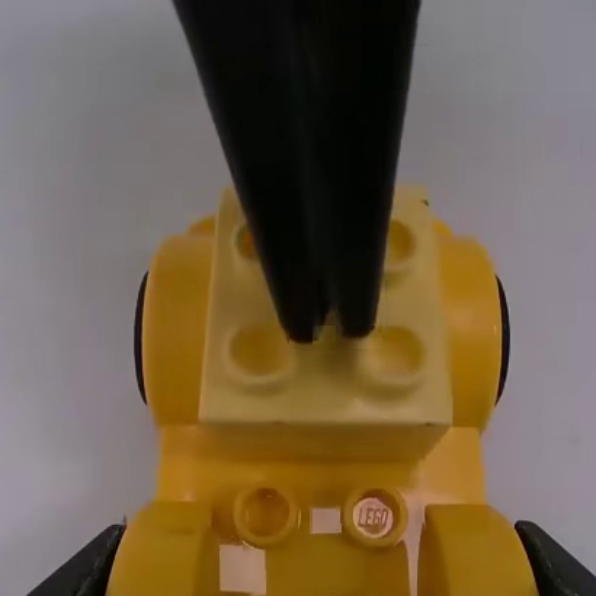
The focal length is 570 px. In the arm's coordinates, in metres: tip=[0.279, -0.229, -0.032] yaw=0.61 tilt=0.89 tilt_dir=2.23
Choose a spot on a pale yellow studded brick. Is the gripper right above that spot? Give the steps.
Pale yellow studded brick: pixel (326, 384)
Going straight down, the gripper lands at: (304, 560)
Gap right in the picture ≈ 0.005 m
Gap up in the picture ≈ 0.020 m
Picture right, in the arm's axes = (cos(yaw), sin(yaw)) = (cos(0.61), sin(0.61)) = (0.820, 0.573)
Picture up, in the arm's axes = (-sin(yaw), cos(yaw)) = (-0.573, 0.820)
Move = gap right × picture right + gap up × picture up = 0.005 × (0.820, 0.573) + 0.020 × (-0.573, 0.820) = (-0.007, 0.019) m
Goal = tip + move = (0.279, -0.229) + (-0.007, 0.019) = (0.272, -0.210) m
Length of the move = √((-0.007)² + 0.019²) = 0.02025 m
Lined up (within 0.02 m)? 0.02025 ≥ 0.02, so no
